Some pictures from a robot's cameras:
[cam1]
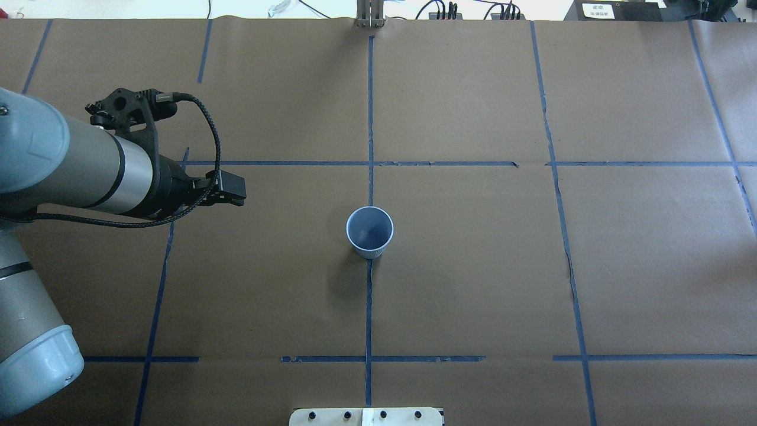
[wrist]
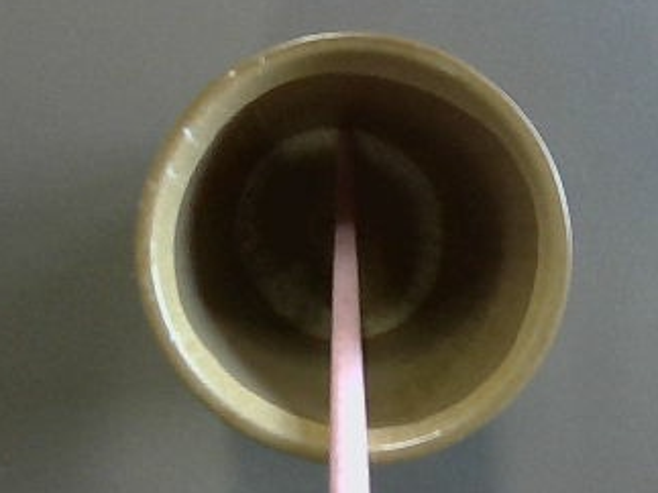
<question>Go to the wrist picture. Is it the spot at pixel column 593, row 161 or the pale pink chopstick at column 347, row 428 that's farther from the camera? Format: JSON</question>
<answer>{"result": "spot at pixel column 593, row 161"}</answer>
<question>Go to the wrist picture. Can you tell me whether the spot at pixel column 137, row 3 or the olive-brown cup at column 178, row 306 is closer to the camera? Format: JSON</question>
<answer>{"result": "olive-brown cup at column 178, row 306"}</answer>
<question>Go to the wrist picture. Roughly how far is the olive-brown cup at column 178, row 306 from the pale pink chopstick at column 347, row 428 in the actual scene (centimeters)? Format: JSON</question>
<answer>{"result_cm": 4.0}</answer>
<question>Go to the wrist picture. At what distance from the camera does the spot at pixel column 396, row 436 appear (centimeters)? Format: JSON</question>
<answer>{"result_cm": 18.4}</answer>
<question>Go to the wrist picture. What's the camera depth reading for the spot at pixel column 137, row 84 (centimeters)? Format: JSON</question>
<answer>{"result_cm": 30.6}</answer>
